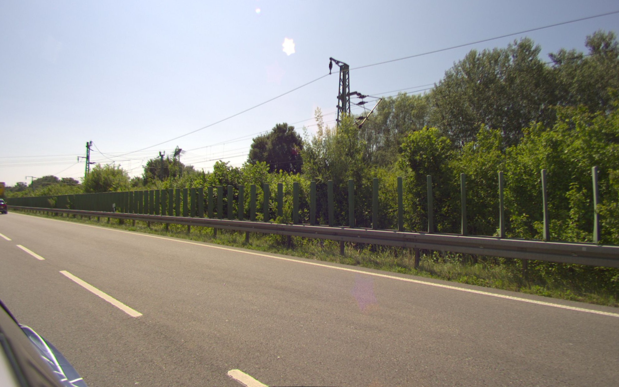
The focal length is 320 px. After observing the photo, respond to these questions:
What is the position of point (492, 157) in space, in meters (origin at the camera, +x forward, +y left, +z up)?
(8.45, -4.94, 0.88)

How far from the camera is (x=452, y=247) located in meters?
6.19

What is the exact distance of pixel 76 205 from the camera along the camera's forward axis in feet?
82.0

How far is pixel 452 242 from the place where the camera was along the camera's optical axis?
6222 millimetres

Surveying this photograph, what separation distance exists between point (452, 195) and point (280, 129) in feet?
163

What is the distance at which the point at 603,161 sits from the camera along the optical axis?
6943mm

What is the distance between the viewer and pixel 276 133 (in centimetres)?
5667

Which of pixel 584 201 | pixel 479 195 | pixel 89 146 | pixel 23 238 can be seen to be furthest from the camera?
pixel 89 146

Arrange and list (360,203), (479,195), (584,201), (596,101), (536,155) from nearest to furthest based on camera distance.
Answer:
(584,201) < (536,155) < (479,195) < (360,203) < (596,101)

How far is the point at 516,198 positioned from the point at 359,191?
16.2ft

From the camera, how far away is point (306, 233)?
873 centimetres

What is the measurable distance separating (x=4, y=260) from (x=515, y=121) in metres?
43.0

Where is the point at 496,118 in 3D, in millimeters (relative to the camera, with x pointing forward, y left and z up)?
(36211, -21541, 8056)

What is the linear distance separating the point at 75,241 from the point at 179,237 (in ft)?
11.5

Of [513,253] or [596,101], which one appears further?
[596,101]

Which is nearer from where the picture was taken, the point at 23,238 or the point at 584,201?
the point at 584,201

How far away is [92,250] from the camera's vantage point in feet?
31.2

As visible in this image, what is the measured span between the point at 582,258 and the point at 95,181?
115 ft

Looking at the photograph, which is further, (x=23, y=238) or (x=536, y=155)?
(x=23, y=238)

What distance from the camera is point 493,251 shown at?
574cm

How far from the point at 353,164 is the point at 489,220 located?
15.7ft

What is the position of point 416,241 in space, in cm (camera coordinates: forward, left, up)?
(678, -236, -100)

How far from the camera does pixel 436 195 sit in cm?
939
